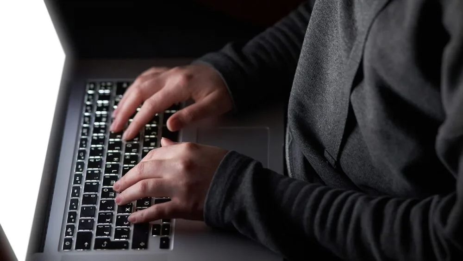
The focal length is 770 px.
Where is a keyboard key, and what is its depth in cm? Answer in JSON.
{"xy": [110, 244], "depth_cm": 79.5}
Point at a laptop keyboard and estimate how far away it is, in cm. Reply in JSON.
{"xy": [104, 172], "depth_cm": 84.6}
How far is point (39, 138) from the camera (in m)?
0.844
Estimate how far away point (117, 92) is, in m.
0.917
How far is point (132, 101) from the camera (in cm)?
87.9
